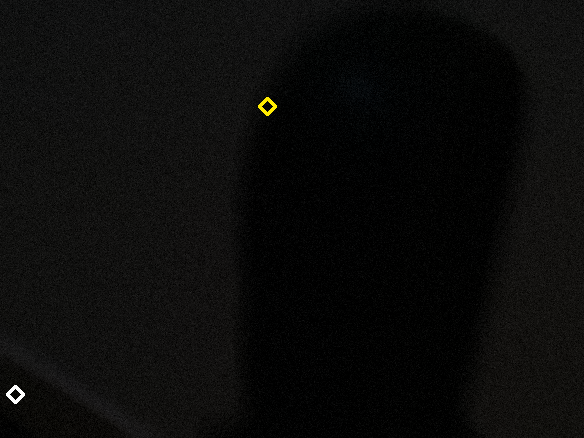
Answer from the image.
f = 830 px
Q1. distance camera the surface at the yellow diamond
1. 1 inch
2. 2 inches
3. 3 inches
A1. 3

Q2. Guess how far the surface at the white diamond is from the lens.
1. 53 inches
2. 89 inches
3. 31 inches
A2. 3

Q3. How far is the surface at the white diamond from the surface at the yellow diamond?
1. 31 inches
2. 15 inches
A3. 1

